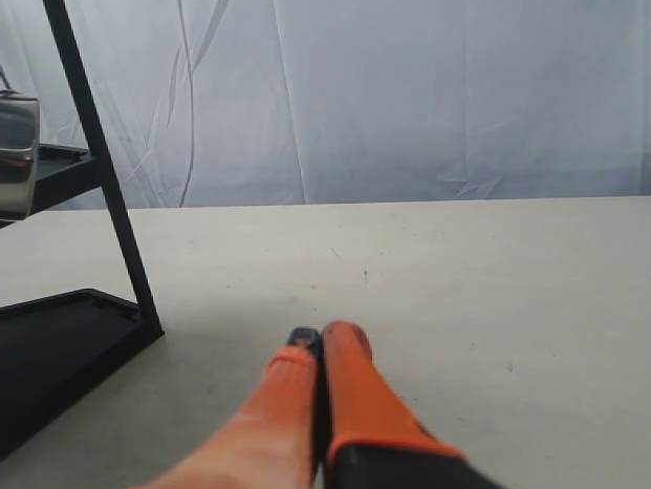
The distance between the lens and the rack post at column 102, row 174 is 39.9 centimetres.
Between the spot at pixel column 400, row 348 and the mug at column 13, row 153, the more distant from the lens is the spot at pixel column 400, row 348.
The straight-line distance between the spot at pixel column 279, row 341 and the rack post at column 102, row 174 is 20.0 centimetres.
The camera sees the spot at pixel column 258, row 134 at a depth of 77.8 centimetres.
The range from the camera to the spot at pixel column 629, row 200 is 62.1 centimetres.
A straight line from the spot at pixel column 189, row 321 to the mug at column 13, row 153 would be 24.7 centimetres long.
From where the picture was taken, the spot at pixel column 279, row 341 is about 45.7 centimetres away.
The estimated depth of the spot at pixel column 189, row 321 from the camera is 49.7 centimetres.
